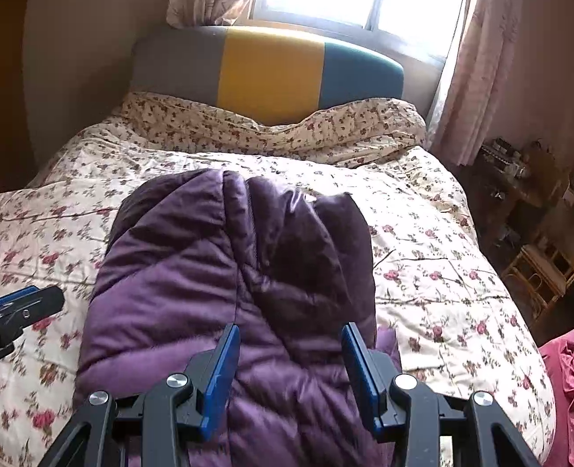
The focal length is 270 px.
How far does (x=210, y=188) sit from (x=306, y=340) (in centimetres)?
13.1

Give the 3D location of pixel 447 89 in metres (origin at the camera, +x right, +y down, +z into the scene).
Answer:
(0.763, -0.725, 1.019)

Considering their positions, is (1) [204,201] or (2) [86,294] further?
(2) [86,294]

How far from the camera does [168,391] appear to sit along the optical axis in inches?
2.50

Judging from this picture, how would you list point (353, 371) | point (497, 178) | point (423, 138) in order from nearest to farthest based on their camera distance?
1. point (353, 371)
2. point (423, 138)
3. point (497, 178)

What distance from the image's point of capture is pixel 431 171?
0.84 metres

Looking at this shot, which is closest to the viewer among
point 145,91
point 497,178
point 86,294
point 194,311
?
point 194,311

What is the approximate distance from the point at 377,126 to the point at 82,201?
1.01 metres

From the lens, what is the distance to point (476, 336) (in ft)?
0.98

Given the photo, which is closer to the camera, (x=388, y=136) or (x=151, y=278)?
(x=151, y=278)

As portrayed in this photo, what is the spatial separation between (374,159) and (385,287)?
761 mm

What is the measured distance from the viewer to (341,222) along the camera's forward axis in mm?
173

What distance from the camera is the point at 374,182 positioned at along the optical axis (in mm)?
720

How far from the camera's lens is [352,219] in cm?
17.5

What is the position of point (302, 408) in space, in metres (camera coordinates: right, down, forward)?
(0.007, 0.085, 0.114)

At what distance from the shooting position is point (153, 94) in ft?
2.76

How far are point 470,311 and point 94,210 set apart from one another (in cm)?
61.9

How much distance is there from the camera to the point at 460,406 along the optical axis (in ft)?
0.20

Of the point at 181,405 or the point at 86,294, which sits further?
the point at 86,294

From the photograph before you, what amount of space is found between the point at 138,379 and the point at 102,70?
4.921ft

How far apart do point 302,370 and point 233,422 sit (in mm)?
47

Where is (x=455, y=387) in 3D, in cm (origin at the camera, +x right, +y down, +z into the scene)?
(19.9, 17.3, 23.5)

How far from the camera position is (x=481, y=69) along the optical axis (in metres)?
0.88
